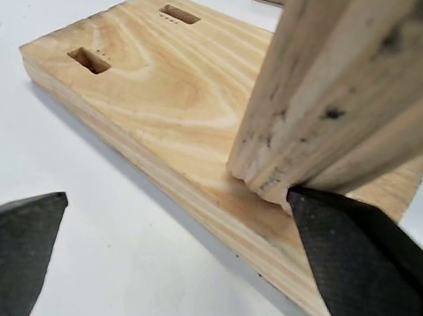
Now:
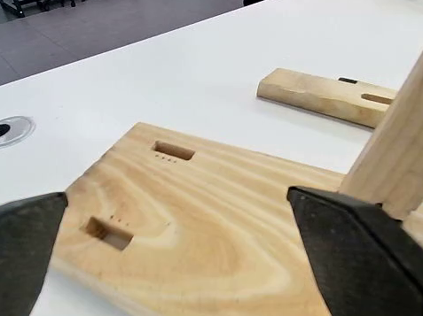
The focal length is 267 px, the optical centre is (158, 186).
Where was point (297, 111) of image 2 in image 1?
hidden
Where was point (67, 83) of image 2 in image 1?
out of view
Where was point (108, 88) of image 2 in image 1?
out of view
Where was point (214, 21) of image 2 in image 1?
out of view
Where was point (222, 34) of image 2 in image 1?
out of view
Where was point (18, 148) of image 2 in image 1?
out of view
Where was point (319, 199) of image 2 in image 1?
on the gripper
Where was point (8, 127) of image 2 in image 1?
out of view
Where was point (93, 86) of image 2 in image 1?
out of view
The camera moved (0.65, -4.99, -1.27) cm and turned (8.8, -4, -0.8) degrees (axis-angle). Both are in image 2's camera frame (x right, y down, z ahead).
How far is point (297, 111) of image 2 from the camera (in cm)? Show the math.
In image 1: hidden, so can't triangulate
Depth: about 29.9 cm
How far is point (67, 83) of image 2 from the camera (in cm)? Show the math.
In image 1: out of view, so can't triangulate
Depth: about 37.9 cm
